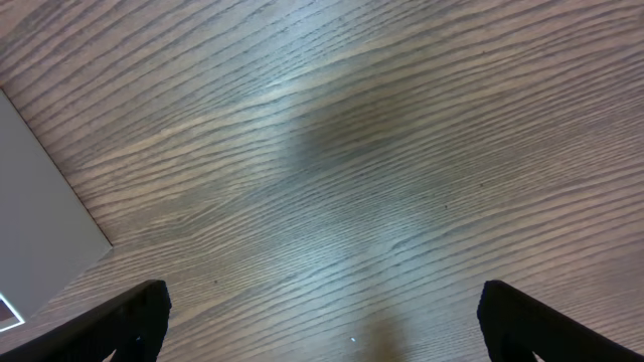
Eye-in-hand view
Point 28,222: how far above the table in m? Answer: 0.051 m
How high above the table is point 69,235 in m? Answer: 0.031 m
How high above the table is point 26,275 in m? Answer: 0.076 m
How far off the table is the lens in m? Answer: 0.254 m
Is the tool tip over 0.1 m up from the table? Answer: yes
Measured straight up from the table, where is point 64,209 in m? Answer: 0.021 m
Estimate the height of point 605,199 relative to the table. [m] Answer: 0.000 m
